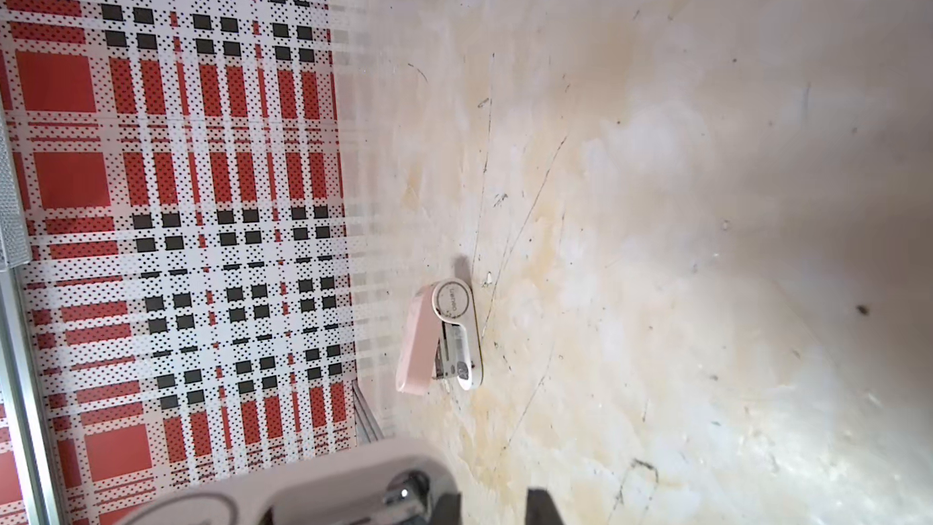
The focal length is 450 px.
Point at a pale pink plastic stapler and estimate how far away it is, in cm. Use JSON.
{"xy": [440, 332], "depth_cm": 28.4}
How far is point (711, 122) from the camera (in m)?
0.122
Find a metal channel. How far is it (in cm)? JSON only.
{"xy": [2, 296], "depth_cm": 56.9}
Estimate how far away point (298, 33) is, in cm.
69.9
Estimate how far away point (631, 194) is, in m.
0.152
